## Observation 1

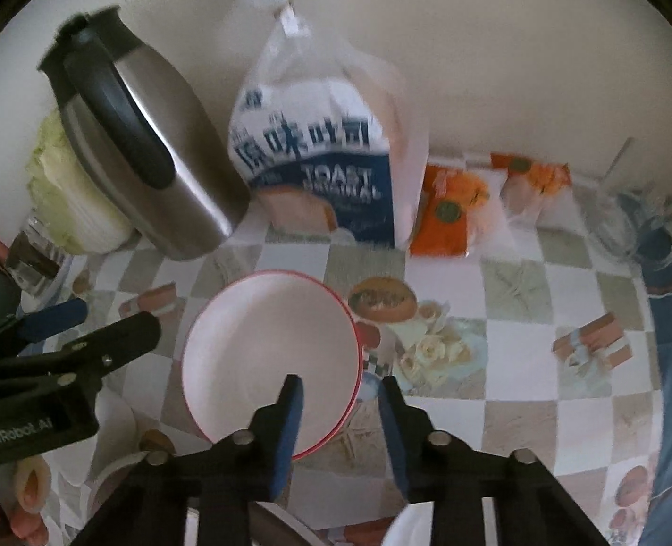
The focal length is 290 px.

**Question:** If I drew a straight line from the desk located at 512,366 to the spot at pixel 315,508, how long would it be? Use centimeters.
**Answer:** 18 cm

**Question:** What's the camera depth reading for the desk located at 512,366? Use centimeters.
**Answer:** 18 cm

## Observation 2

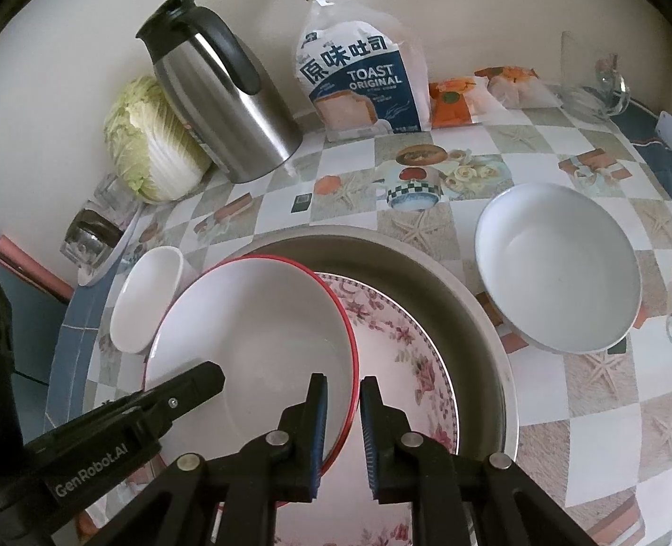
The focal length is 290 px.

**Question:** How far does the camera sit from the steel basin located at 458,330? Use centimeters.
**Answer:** 13 cm

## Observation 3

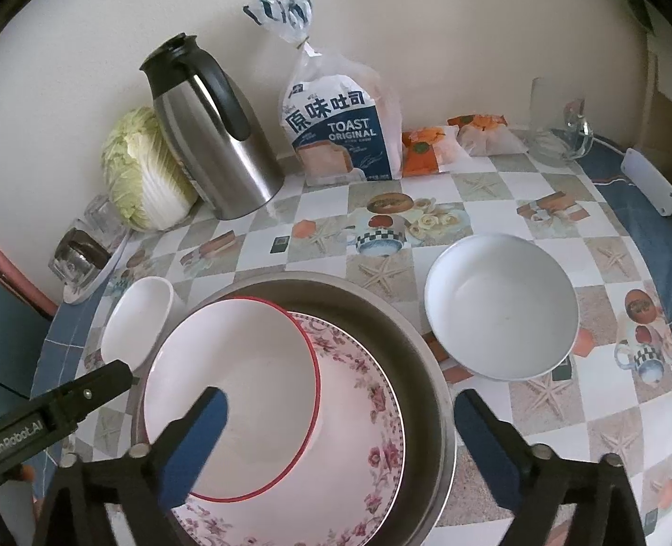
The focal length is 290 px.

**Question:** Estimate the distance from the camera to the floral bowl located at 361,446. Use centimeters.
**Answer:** 16 cm

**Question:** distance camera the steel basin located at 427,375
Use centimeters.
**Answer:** 15 cm

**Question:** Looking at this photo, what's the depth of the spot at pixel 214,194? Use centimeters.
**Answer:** 37 cm

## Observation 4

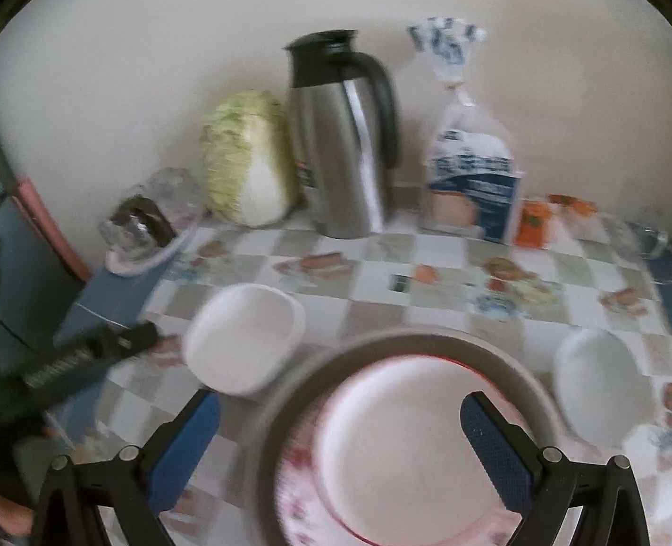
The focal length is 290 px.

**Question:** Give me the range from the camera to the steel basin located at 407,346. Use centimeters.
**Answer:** 21 cm

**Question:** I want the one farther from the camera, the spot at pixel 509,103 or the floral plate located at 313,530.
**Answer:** the spot at pixel 509,103

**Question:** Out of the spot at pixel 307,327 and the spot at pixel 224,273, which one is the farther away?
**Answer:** the spot at pixel 224,273

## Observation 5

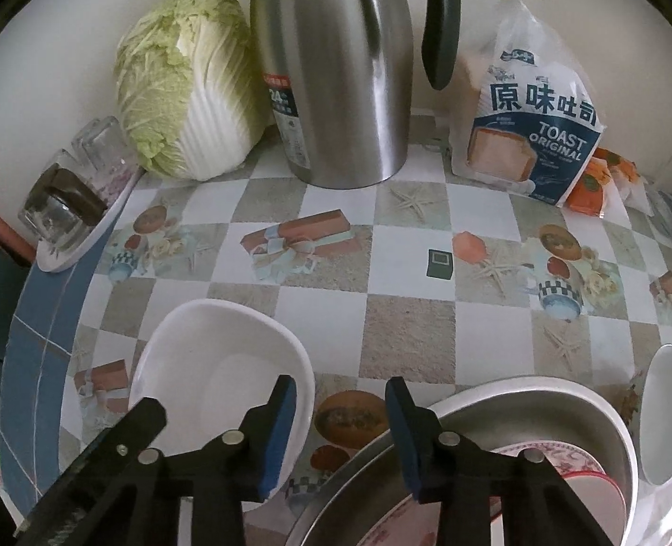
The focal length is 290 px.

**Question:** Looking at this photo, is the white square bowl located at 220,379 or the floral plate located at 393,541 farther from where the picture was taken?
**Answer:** the white square bowl

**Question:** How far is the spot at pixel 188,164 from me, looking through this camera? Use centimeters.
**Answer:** 24 cm

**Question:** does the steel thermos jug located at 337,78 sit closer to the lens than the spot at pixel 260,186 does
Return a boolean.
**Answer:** true

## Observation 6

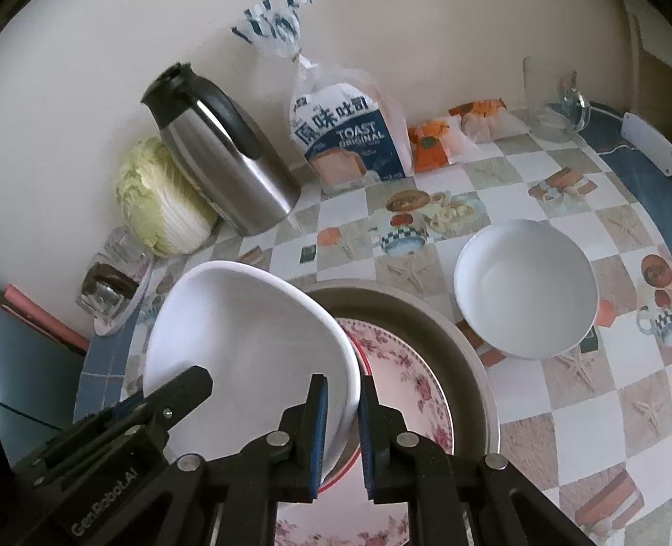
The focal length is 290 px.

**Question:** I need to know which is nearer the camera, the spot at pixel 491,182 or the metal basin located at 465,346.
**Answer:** the metal basin located at 465,346

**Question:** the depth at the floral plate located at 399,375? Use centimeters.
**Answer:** 19 cm

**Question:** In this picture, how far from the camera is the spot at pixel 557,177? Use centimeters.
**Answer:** 27 cm

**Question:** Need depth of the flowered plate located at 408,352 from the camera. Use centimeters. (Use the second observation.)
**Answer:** 14 cm

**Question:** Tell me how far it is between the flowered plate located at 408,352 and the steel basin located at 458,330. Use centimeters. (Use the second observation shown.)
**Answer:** 3 cm

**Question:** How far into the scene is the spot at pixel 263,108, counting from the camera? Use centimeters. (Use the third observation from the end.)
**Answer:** 33 cm

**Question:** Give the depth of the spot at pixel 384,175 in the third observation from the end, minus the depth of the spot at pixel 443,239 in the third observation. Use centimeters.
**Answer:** 9 cm

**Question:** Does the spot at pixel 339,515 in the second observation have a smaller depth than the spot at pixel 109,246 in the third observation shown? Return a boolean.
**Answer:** true

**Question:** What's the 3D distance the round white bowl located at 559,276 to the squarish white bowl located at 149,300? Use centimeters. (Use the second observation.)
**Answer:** 38 cm

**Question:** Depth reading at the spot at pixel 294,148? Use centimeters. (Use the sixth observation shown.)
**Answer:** 48 cm

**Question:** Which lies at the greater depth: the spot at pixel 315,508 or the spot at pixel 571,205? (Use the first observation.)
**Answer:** the spot at pixel 571,205

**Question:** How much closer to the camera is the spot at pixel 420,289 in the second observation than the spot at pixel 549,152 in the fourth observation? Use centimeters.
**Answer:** 20 cm

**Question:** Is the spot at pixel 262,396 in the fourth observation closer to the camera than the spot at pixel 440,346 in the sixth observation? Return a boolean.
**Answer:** false

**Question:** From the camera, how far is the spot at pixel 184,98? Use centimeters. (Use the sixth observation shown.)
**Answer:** 27 cm

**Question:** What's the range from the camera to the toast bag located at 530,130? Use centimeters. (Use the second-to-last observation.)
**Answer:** 18 cm

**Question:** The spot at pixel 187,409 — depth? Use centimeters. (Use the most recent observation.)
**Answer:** 12 cm

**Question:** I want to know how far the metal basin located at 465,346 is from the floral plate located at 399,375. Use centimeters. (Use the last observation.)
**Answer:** 5 cm

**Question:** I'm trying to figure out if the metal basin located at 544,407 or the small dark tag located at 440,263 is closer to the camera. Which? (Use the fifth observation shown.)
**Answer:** the metal basin

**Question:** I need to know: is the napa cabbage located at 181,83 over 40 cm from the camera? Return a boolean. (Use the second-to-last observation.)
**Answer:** false

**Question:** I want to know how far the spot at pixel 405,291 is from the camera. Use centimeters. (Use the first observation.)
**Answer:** 23 cm

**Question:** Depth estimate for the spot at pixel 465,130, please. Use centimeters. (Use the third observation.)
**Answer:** 34 cm

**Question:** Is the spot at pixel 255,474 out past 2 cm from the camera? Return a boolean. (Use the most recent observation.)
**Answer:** true

